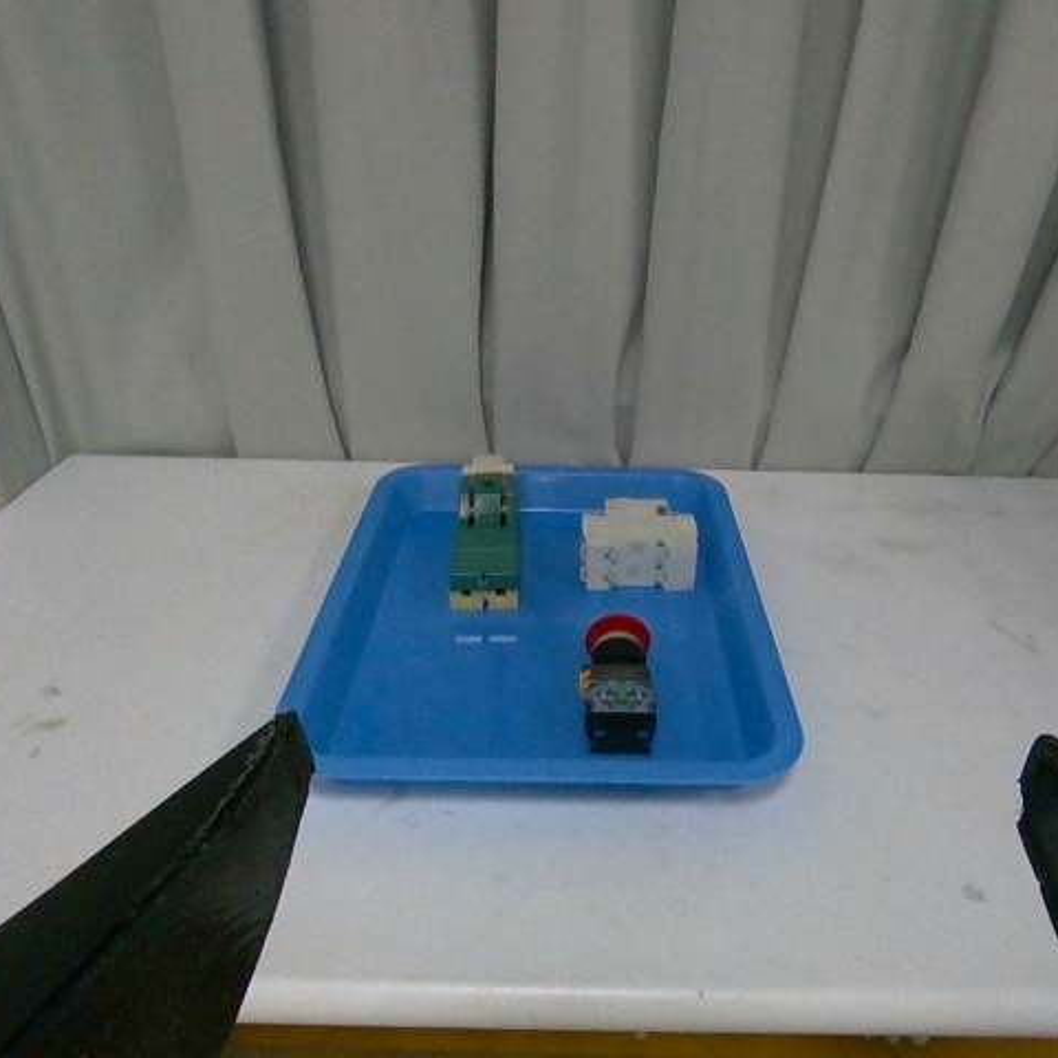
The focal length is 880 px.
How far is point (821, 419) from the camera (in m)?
0.726
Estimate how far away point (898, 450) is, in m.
0.743
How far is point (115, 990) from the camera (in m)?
0.066
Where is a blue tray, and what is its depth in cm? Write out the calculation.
Position in the image: (397, 682)
Edges: (317, 622), (769, 628)
Apparent size = √((769 − 317)² + (628 − 622)²) = 452 px
Real size ≈ 26.0 cm
Distance = focal length × real size / apparent size = 880 × 26.0 / 452 = 50.6 cm
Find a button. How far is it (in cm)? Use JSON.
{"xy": [618, 682], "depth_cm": 46.3}
